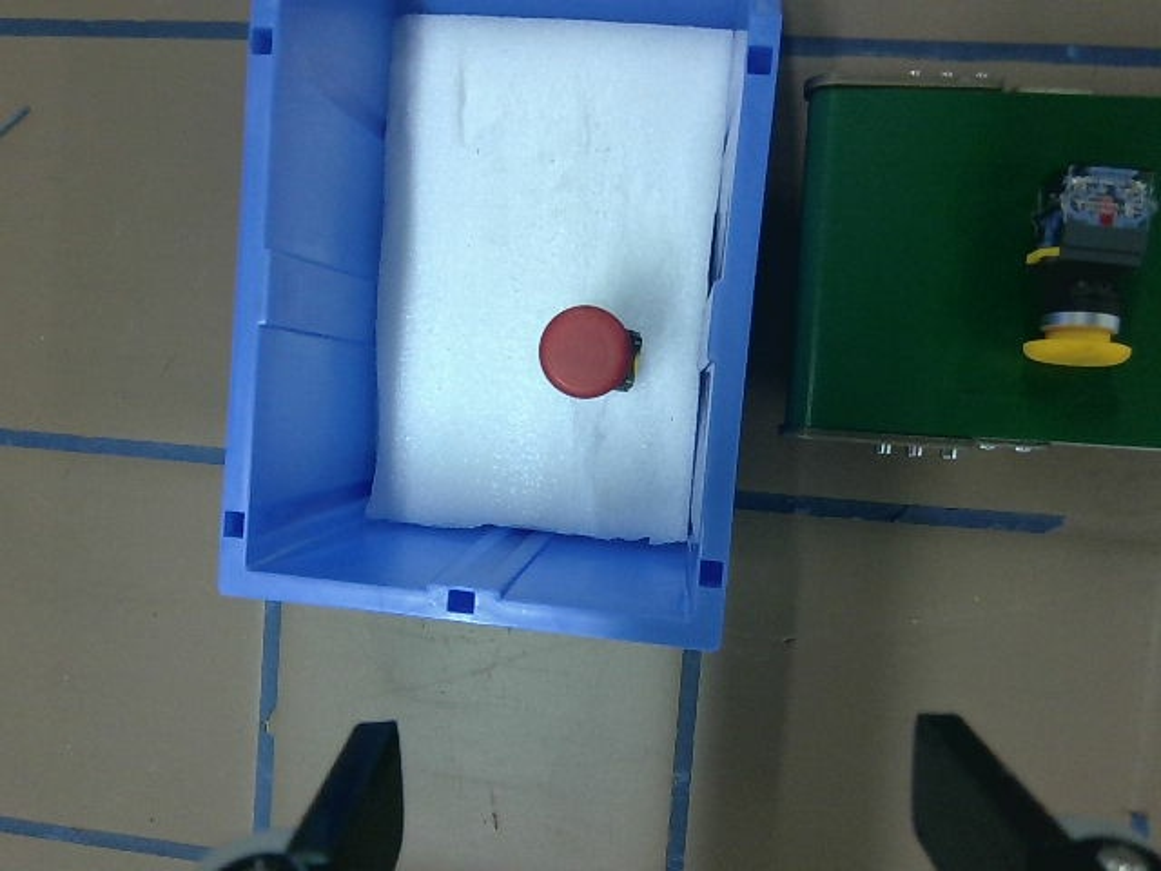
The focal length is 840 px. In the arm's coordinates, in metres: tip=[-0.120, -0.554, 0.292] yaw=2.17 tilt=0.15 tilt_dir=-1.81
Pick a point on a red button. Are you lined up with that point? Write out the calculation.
Red button: pixel (586, 345)
Where the gripper would land: (666, 551)
Error right in the image ≈ -0.029 m
Error up in the image ≈ 0.095 m
Image right, in the arm's axes = (cos(yaw), sin(yaw)) = (cos(2.17), sin(2.17)) = (-0.564, 0.826)
Image up, in the arm's axes = (-sin(yaw), cos(yaw)) = (-0.826, -0.564)
Move = error right × image right + error up × image up = -0.029 × (-0.564, 0.826) + 0.095 × (-0.826, -0.564) = (-0.062, -0.078) m
New position = tip + move = (-0.120, -0.554) + (-0.062, -0.078) = (-0.182, -0.632) m
Length of the move = √((-0.062)² + (-0.078)²) = 0.100 m
Lined up (within 0.02 m)? 0.100 ≥ 0.02, so no
